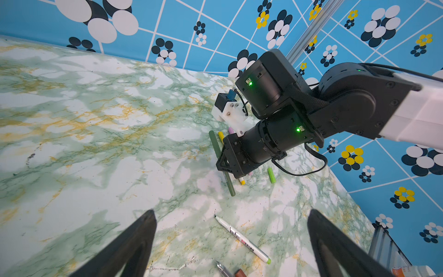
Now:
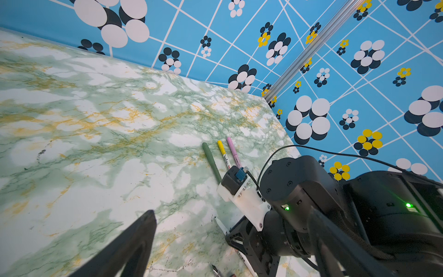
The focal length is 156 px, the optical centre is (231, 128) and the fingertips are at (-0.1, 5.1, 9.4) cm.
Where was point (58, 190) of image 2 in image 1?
[50, 194]
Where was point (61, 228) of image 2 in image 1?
[54, 232]
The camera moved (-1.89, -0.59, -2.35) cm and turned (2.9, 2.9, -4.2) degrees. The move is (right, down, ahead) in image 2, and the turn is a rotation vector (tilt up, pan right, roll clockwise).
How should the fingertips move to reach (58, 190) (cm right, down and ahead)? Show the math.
Match in image 1: (50, 194)
Lens distortion: small
Without the rotation = (50, 194) rotated by (-2.9, -2.9, 4.2) degrees = (21, 193)
Shift in x = 21 - 58 = -37 px
Pixels from centre = 21 - 231 = -210 px
Depth = (focal length · move right - pixels from centre · move ahead) / shift = (156 · (-1.89) - (-210) · (-2.35)) / (-37) = (-294.84 - 493.5) / (-37) = -788.34 / (-37) = 21.3 cm
Right of the camera ≈ -23.7 cm
Down from the camera ≈ 8.0 cm
From the fingertips = (right, down, depth) - fingertips = (-23.7, 8.0, 21.3) - (-0.1, 5.1, 9.4) = (-23.6, 2.9, 11.9) cm
Between the fingers? no
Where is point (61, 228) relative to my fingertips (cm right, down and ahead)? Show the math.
Match in image 1: (54, 232)
Lens distortion: small
Without the rotation = (54, 232) rotated by (-2.9, -2.9, 4.2) degrees = (19, 236)
Shift in x = 19 - 61 = -42 px
Pixels from centre = 19 - 231 = -212 px
Depth = (focal length · move right - pixels from centre · move ahead) / shift = (156 · (-1.89) - (-212) · (-2.35)) / (-42) = (-294.84 - 498.2) / (-42) = -793.04 / (-42) = 18.9 cm
Right of the camera ≈ -20.6 cm
Down from the camera ≈ 11.4 cm
From the fingertips = (right, down, depth) - fingertips = (-20.6, 11.4, 18.9) - (-0.1, 5.1, 9.4) = (-20.5, 6.3, 9.5) cm
Between the fingers? no
